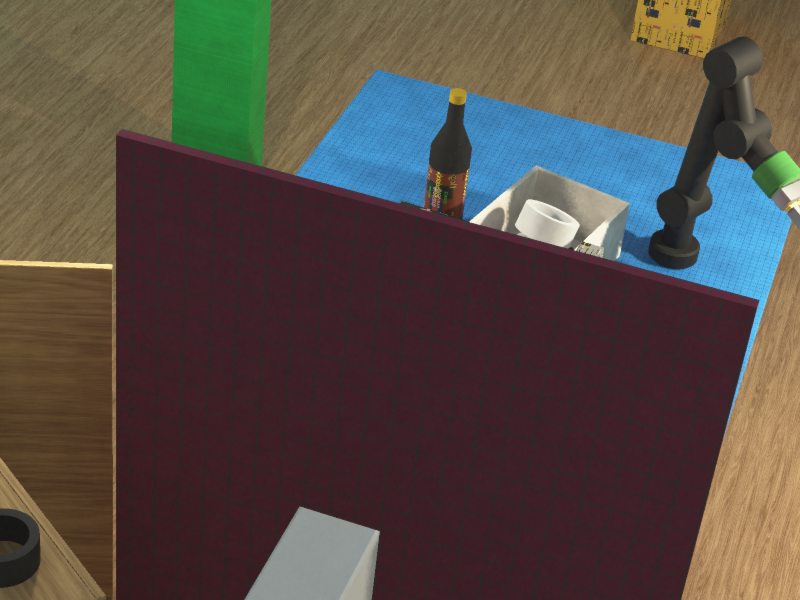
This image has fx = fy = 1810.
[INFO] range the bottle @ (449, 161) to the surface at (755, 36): 8.5 ft
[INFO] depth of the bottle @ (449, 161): 10.8 ft
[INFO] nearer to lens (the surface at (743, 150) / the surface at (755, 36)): the surface at (743, 150)
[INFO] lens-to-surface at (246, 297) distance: 9.0 ft
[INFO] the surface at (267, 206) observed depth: 8.7 ft
